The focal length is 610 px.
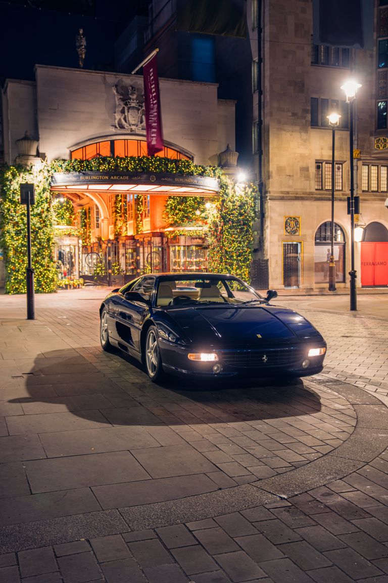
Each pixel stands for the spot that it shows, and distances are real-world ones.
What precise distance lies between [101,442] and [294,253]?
2681 centimetres

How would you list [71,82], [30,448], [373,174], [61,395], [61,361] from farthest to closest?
1. [373,174]
2. [71,82]
3. [61,361]
4. [61,395]
5. [30,448]

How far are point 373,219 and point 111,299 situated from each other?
82.9ft

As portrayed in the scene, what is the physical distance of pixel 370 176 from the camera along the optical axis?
107ft

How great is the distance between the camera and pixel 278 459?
195 inches

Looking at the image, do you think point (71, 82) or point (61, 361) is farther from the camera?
point (71, 82)

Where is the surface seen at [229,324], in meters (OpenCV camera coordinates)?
(0.41, 0.38, 7.14)

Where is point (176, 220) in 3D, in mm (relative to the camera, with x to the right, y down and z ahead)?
(-964, -3787, 32688)

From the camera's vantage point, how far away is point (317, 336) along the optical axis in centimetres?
729

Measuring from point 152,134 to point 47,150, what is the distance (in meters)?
4.72

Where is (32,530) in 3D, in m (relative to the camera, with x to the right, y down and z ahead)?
(-0.97, 1.43, 3.65)

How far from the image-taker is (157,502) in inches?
161

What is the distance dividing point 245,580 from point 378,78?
32683mm

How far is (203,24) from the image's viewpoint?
60.2ft

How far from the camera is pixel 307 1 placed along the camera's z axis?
30.6 m

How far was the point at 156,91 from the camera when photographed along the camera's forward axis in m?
26.9

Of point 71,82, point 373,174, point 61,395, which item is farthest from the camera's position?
point 373,174

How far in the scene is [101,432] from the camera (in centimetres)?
569

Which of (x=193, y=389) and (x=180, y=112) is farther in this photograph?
(x=180, y=112)

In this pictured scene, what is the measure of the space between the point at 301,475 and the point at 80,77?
85.5ft

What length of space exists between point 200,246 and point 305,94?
9.49 meters

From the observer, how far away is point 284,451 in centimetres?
518

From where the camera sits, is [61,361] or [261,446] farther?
[61,361]
